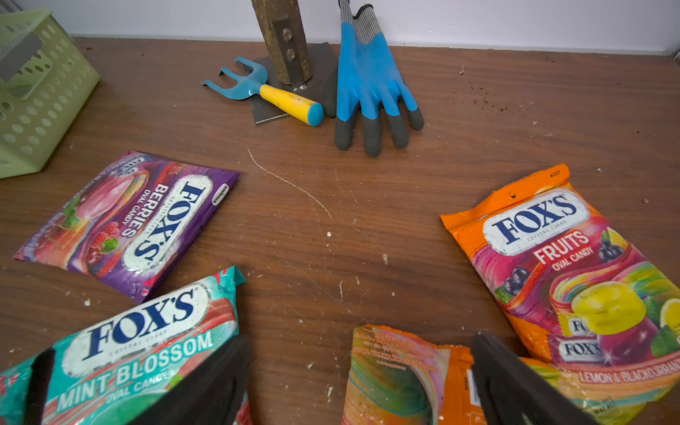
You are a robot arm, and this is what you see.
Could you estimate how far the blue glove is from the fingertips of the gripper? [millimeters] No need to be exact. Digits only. 301
